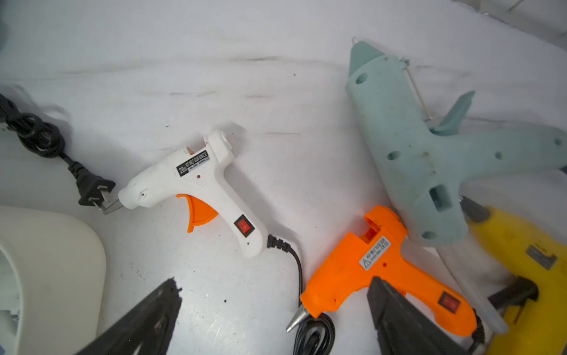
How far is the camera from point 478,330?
0.550 ft

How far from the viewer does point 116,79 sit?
0.201 meters

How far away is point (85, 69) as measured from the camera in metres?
0.203

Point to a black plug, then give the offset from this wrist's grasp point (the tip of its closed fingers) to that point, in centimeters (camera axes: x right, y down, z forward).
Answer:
(91, 191), offset (-16.7, -3.9, 8.3)

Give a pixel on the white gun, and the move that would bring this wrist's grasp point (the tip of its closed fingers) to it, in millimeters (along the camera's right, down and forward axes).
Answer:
(200,184), offset (-66, -45, 71)

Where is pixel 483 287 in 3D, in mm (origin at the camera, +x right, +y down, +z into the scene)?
(182, 90, 174)

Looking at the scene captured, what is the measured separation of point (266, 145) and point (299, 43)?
102 millimetres

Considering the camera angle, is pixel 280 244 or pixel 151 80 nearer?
pixel 280 244

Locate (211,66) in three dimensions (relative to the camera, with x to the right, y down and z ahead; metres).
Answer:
(-0.067, -0.103, 0.198)

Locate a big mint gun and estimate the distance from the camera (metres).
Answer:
(413,153), 0.145 metres

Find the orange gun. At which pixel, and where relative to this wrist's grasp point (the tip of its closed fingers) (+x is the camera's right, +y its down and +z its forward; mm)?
(352, 270), offset (58, 18, 61)

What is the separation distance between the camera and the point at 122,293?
0.598ft

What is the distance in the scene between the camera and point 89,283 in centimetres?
17.2

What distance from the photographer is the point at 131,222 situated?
18.7cm

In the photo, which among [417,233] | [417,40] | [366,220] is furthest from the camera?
[417,40]

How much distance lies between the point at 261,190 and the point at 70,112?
0.675 ft

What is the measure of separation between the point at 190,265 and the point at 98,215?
0.100 m

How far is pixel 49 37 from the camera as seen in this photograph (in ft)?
0.679

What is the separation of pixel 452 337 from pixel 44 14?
0.493 metres

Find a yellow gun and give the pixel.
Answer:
(527,261)

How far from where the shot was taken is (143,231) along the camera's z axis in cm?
18.6

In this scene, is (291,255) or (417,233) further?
(291,255)
